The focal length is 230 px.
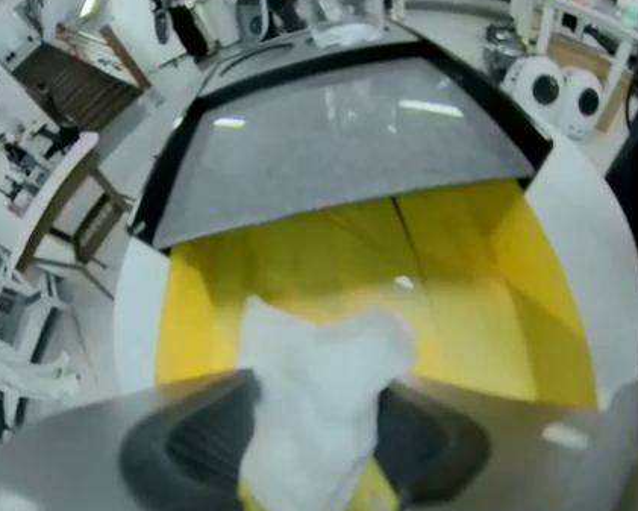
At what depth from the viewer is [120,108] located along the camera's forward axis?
277.3 cm

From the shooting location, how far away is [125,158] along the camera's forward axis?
1.671 m

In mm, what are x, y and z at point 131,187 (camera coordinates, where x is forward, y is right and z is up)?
(1595, -1633, 604)

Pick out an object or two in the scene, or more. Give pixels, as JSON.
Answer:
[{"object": "crumpled white tissue", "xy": [314, 390]}, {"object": "yellow box floor", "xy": [488, 276]}]

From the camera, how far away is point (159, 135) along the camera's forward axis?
184.4 cm

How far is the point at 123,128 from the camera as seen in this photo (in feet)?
6.157

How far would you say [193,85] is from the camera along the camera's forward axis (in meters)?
1.892

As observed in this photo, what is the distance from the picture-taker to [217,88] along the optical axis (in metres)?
0.165

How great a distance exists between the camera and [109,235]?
1.402 m

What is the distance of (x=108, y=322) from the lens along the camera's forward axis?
40.86 inches
